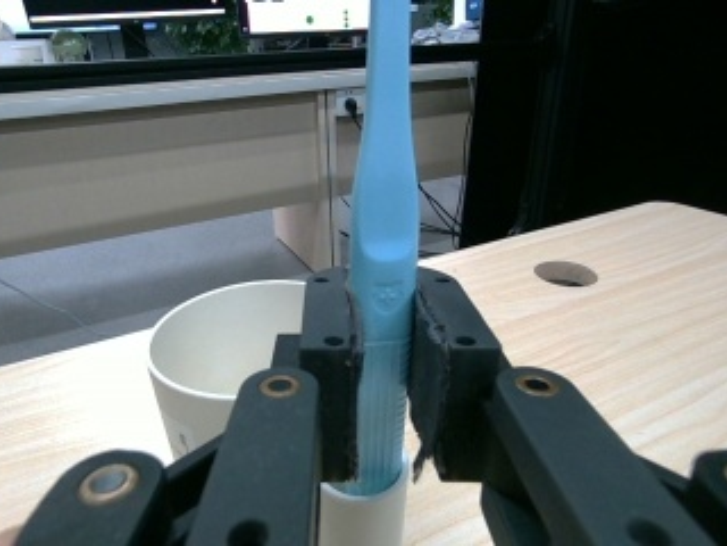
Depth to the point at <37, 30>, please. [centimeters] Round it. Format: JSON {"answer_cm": 148}
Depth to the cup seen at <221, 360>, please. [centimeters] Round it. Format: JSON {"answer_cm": 20}
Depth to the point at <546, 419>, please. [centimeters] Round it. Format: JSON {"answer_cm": 7}
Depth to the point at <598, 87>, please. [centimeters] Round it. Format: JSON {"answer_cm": 117}
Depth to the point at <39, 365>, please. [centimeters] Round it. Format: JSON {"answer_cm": 32}
